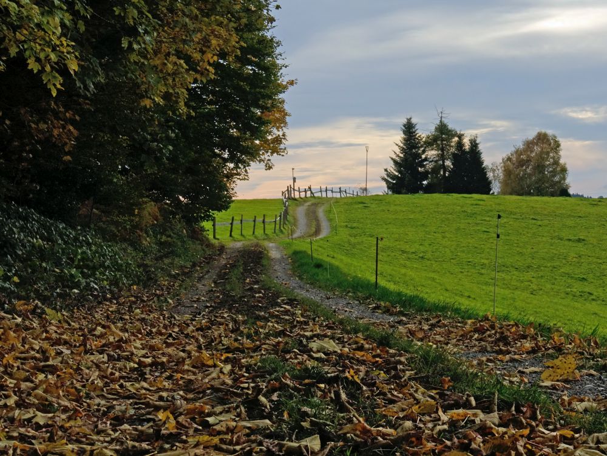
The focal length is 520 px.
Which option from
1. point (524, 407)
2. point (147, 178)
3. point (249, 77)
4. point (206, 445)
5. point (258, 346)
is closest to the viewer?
point (206, 445)

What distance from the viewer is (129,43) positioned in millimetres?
13000

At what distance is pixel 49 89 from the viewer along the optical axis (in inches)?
519

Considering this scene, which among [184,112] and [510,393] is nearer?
[510,393]

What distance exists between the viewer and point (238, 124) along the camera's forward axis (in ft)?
94.8

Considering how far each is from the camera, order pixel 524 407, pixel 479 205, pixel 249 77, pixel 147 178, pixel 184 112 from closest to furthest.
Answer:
pixel 524 407, pixel 184 112, pixel 147 178, pixel 249 77, pixel 479 205

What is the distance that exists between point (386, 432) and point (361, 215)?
53.1m

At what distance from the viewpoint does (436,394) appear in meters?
6.02

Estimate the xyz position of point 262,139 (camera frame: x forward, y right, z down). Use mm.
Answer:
(31422, -2477, -5339)

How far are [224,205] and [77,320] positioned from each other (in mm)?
19474

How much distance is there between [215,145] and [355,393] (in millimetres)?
24204

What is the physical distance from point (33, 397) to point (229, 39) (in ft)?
38.8

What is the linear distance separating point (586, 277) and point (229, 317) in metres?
26.9

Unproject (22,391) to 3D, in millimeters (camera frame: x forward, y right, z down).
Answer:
(6098, -3294, 1919)

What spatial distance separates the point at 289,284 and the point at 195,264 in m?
7.04

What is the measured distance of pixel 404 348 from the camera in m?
8.39

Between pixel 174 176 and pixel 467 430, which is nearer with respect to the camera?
pixel 467 430

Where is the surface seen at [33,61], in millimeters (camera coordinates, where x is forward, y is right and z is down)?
(8703, -4528, -2790)

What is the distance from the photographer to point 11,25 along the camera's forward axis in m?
10.3

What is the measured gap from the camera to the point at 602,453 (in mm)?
4516

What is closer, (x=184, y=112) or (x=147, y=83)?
(x=147, y=83)

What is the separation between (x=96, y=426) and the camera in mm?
5367

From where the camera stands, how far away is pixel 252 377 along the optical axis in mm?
6762
